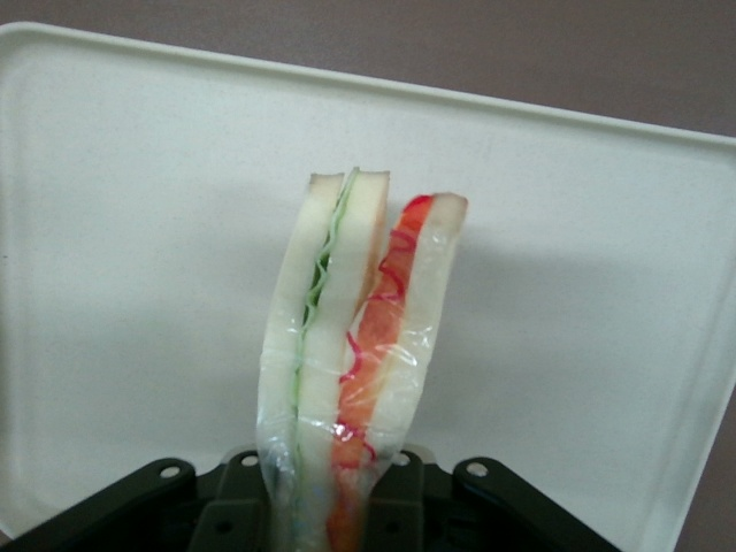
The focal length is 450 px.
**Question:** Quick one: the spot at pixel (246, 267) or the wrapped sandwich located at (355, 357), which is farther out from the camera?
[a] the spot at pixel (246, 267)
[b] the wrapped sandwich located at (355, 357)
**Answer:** [a]

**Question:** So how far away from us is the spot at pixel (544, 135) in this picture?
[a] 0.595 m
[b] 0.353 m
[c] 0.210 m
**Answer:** [c]

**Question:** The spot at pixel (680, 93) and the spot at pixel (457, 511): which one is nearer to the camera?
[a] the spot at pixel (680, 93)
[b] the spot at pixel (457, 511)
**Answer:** [b]

